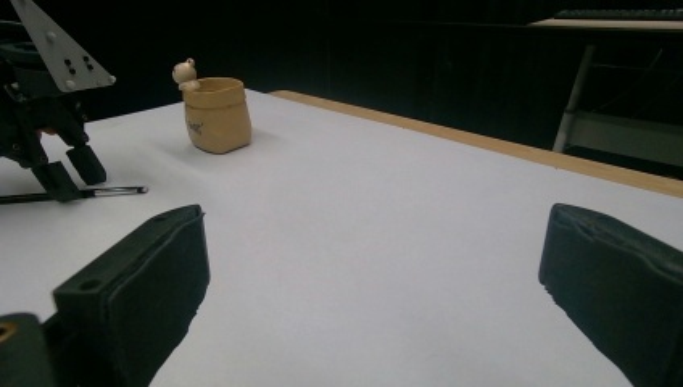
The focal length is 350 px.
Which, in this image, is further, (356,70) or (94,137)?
(356,70)

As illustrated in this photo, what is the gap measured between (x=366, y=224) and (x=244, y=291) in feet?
0.375

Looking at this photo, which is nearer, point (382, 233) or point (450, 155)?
point (382, 233)

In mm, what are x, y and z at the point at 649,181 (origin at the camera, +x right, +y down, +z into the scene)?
(342, -15, 382)

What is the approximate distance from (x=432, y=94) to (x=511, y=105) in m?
0.584

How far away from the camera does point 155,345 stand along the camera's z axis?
0.224 feet

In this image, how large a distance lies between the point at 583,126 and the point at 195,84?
67.29 inches

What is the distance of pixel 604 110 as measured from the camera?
1.689 m

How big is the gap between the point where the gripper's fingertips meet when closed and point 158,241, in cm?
6.2

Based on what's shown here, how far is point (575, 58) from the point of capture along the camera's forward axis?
5.552 ft

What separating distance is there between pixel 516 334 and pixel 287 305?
0.450 ft

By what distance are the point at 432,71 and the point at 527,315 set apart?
1.521 m

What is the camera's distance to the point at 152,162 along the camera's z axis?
412 millimetres

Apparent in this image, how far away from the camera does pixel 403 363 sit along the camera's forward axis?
0.186 metres

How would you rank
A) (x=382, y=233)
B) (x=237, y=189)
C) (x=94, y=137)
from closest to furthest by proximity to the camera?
(x=382, y=233), (x=237, y=189), (x=94, y=137)

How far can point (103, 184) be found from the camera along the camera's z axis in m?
0.366

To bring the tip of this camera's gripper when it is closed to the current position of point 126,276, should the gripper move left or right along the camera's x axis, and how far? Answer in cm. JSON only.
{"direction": "left", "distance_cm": 4.7}

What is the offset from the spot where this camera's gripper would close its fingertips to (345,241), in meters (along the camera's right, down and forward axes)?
(-0.005, 0.029, 0.166)

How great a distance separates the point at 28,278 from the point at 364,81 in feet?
4.841

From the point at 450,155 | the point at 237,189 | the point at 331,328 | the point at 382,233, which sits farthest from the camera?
the point at 450,155

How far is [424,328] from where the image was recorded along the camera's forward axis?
20.6 centimetres

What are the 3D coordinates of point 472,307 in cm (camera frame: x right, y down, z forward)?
(8.3, 7.1, 21.9)

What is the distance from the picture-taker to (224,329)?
0.206 m

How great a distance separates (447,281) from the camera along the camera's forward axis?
23.8cm

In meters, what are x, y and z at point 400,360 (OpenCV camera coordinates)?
(0.032, 0.089, 0.188)

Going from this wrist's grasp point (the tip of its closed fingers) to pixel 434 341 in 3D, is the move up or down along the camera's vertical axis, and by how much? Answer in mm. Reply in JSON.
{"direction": "down", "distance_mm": 75}

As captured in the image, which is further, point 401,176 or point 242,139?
point 242,139
